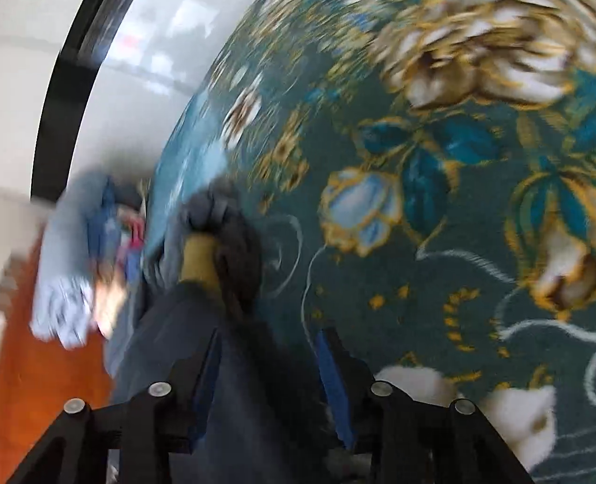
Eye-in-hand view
Say the depth of the yellow garment near 199,257.
282 mm.
How far off is point 272,318 from the yellow garment near 199,257?
98 mm.
Could you estimate how far the floral teal bedcover near 455,173 is from the camera?
151 mm.
How far away does point 272,318 sit from the point where this was shot?
254 mm.
What's the distance to the orange-brown headboard near 41,370 from the camera position?
749 mm.
Would you say point 319,133 sits under 190 mm away from the camera?
No.
Which is the far one, point 139,173 or point 204,285?
Point 139,173.
How far is point 302,197 from me, looking through this camera?
273 mm.
